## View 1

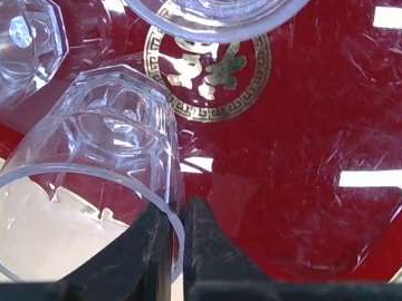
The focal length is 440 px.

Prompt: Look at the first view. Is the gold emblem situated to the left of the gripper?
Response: nope

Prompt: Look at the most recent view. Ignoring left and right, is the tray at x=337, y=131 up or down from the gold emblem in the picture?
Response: down

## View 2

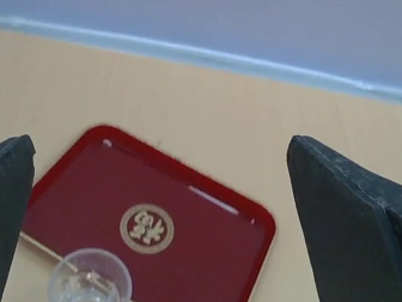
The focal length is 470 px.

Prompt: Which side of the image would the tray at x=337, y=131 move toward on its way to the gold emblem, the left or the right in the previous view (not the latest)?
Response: left

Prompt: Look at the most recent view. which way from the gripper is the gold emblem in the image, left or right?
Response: left

